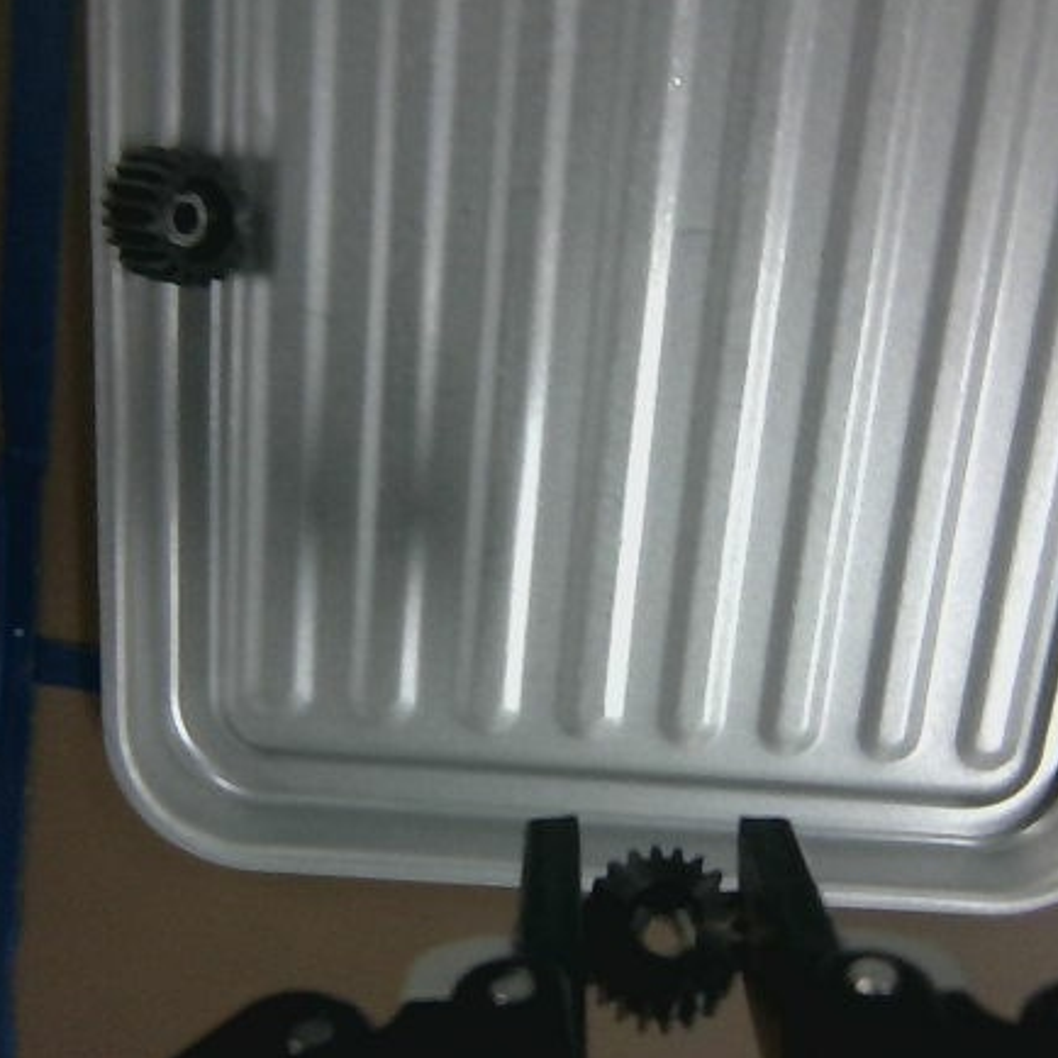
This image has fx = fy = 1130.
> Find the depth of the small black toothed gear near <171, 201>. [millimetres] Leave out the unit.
183
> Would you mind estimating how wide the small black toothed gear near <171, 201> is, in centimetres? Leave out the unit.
2.2
